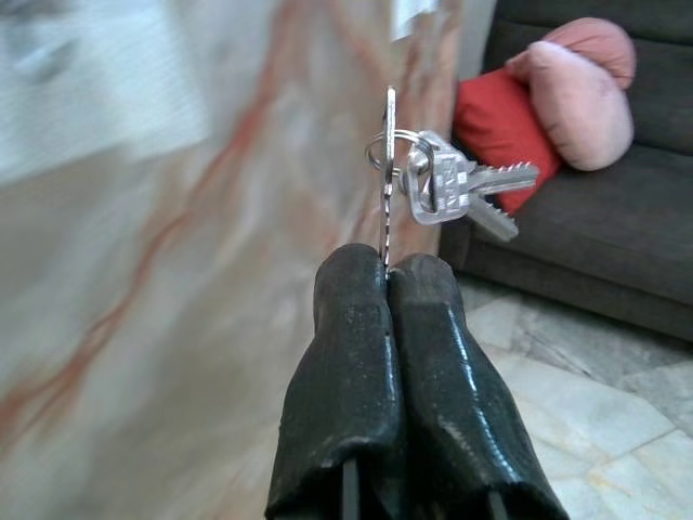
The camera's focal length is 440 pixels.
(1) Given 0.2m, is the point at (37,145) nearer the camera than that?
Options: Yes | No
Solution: Yes
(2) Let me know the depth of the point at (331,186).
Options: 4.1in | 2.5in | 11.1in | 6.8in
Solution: 11.1in
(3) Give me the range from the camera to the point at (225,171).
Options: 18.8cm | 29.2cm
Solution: 18.8cm
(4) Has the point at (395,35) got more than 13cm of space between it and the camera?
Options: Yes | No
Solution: Yes
